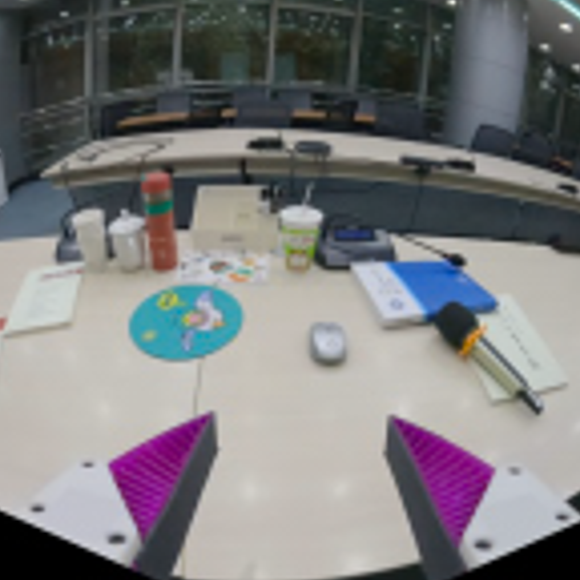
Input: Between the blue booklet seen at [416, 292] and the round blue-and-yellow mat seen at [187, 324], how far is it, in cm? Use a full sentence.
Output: The straight-line distance between the round blue-and-yellow mat seen at [187, 324] and the blue booklet seen at [416, 292] is 47.2 cm.
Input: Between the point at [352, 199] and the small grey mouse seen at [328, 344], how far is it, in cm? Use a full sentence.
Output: The straight-line distance between the small grey mouse seen at [328, 344] and the point at [352, 199] is 215.4 cm.
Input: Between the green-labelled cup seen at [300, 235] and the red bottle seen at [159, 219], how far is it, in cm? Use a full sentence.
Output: The straight-line distance between the red bottle seen at [159, 219] and the green-labelled cup seen at [300, 235] is 30.8 cm.
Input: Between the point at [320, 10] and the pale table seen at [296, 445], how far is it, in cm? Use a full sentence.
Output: The straight-line distance between the pale table seen at [296, 445] and the point at [320, 10] is 571.4 cm.
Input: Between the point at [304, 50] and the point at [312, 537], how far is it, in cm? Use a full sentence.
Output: The straight-line distance between the point at [312, 537] and the point at [304, 50] is 566.5 cm.
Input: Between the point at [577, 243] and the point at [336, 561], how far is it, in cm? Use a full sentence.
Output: The straight-line distance between the point at [336, 561] and the point at [577, 243] is 141.7 cm.
